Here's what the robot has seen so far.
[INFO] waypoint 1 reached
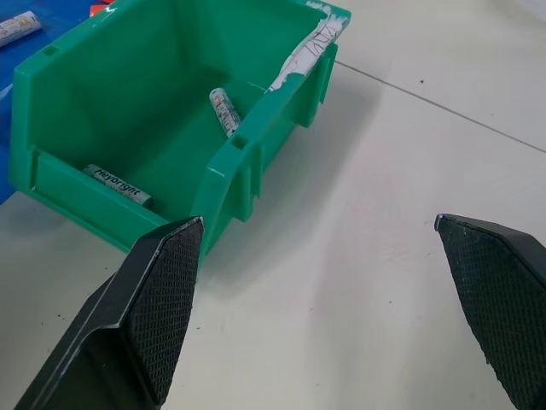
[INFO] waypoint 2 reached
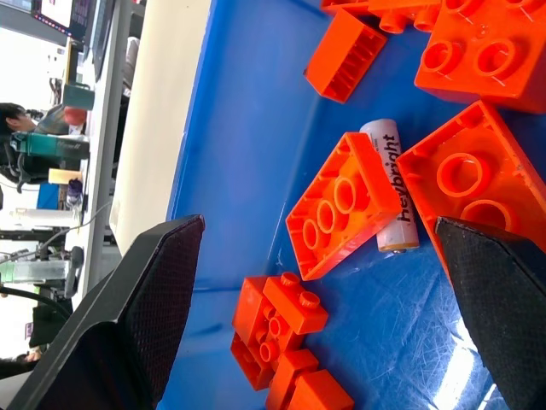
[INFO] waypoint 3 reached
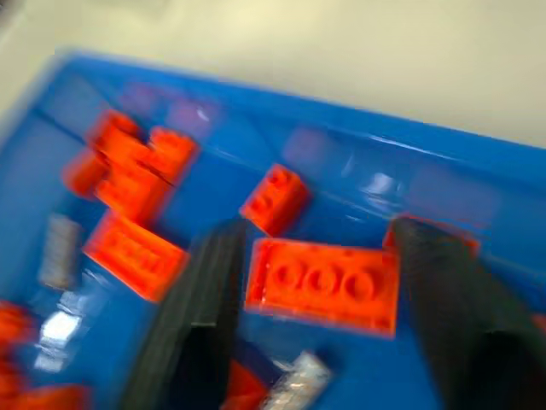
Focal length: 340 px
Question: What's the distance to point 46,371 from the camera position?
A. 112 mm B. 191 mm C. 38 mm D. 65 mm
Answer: B.

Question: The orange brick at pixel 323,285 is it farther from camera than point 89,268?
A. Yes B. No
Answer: B.

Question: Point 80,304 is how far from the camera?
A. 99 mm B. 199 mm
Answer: B.

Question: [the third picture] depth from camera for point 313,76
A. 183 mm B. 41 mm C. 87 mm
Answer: A.

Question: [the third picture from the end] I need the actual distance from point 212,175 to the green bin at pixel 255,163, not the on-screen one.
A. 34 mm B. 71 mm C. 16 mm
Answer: A.

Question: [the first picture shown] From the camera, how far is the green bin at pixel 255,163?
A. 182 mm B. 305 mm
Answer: A.

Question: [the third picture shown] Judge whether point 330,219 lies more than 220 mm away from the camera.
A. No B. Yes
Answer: A.

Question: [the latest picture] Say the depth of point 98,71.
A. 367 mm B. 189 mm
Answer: B.

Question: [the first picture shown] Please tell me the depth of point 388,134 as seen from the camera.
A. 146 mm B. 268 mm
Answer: B.

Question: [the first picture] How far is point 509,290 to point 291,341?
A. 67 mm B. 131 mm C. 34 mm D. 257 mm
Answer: B.

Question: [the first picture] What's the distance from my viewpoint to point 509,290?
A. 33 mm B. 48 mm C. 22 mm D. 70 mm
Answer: D.

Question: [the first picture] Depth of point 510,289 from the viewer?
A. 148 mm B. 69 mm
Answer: B.

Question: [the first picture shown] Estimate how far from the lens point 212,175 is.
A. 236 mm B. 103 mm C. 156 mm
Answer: C.

